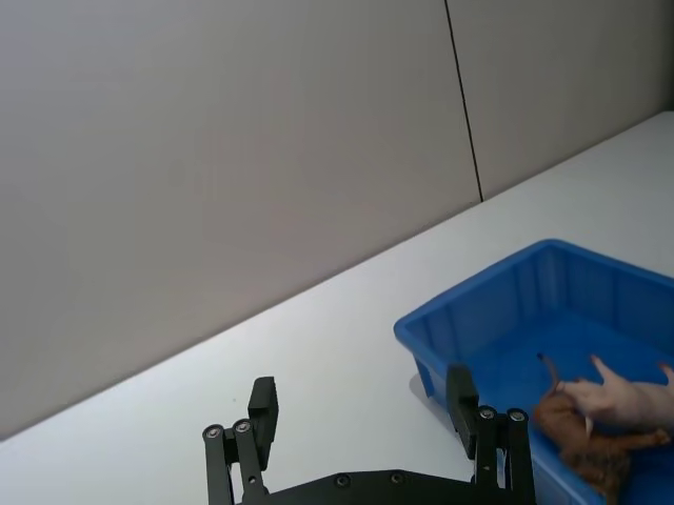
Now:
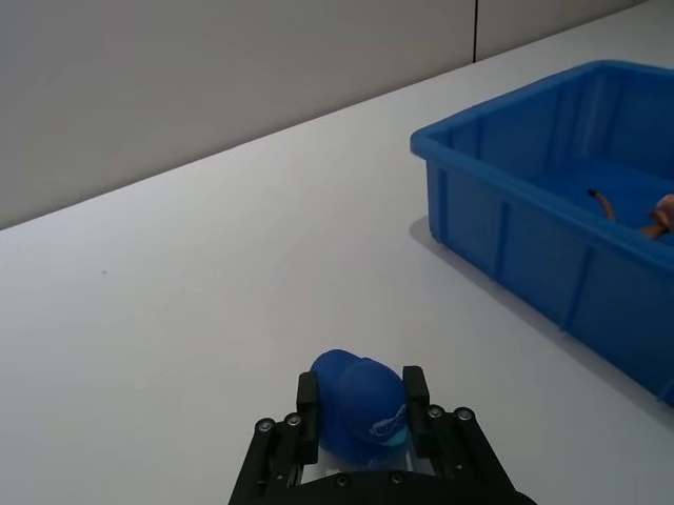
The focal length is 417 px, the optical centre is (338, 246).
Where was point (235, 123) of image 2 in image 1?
[284, 282]
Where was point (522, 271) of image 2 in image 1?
hidden
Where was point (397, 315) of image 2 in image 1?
[392, 463]
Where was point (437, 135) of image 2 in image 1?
[413, 322]
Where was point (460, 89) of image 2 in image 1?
[465, 235]
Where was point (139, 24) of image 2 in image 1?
[213, 229]
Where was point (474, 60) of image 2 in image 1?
[481, 199]
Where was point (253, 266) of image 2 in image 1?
[293, 419]
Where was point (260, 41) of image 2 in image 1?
[299, 222]
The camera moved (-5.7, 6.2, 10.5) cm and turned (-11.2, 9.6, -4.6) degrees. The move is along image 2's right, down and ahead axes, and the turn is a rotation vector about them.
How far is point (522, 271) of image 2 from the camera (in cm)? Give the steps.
In image 1: hidden, so can't triangulate
Estimated depth ≈ 21.3 cm
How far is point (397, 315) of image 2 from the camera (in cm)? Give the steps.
In image 1: (392, 463)
Lens distortion: small
Without the rotation = (392, 463) rotated by (11.2, -9.6, 4.6) degrees = (307, 368)
Disparity in x = 307 - 397 = -90 px
Pixels from centre = 307 - 338 = -31 px
Depth = (focal length · move right - pixels from centre · move ahead) / disparity = (417 · (-5.7) - (-31) · 10.5) / (-90) = (-2376.9 - (-325.5)) / (-90) = -2051.4 / (-90) = 22.8 cm
